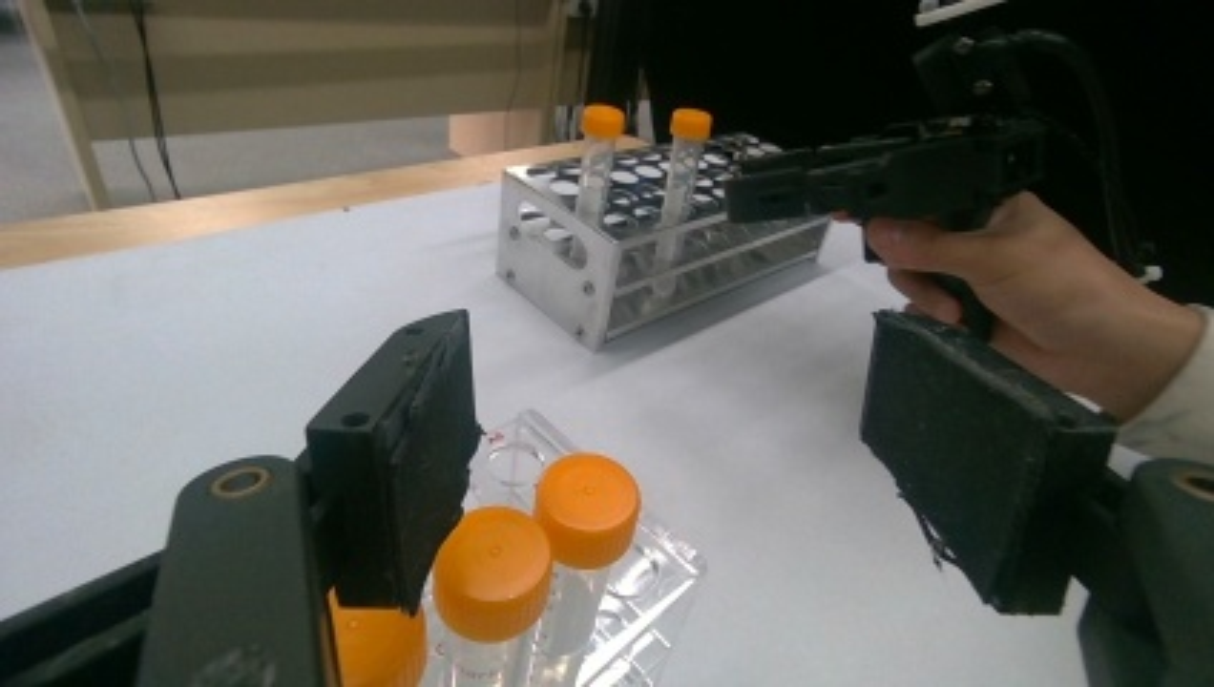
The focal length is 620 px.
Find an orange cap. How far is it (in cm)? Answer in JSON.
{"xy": [588, 493], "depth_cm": 12.1}
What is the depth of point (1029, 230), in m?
0.272
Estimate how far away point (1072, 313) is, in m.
0.274
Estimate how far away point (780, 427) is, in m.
0.333
